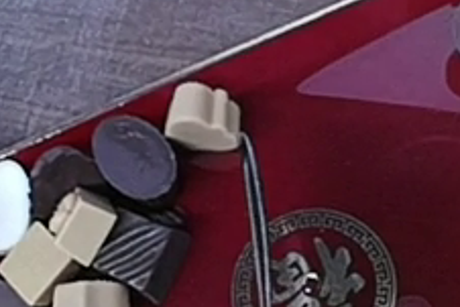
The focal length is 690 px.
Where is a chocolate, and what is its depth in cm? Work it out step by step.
Pixel: (135, 161)
Endpoints: (96, 161), (176, 161)
Span in the image = 176 - 96 = 80 px
Actual span ≈ 2.8 cm
Depth = focal length * actual span / span in the image = 690 * 2.8 / 80 = 24.1 cm
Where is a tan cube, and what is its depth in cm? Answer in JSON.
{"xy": [37, 263], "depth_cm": 23.1}
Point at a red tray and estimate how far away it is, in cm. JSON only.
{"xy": [379, 133], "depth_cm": 23.6}
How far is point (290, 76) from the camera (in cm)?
24.9
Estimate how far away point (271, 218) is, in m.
0.235
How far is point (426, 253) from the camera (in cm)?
21.6
